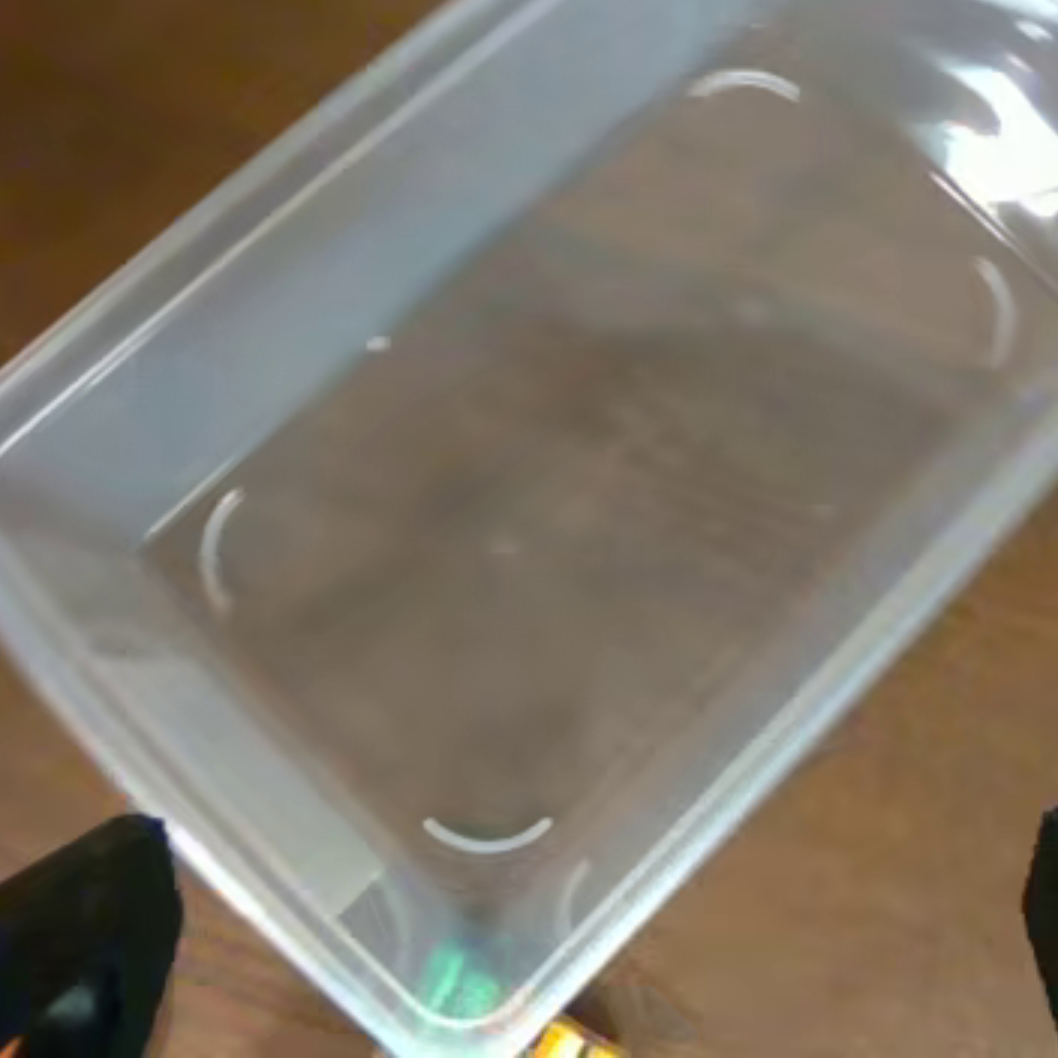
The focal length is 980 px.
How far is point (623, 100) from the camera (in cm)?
35.6
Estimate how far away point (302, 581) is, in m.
0.31
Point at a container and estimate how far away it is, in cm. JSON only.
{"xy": [470, 500], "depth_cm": 32.2}
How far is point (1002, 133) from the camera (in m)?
0.36
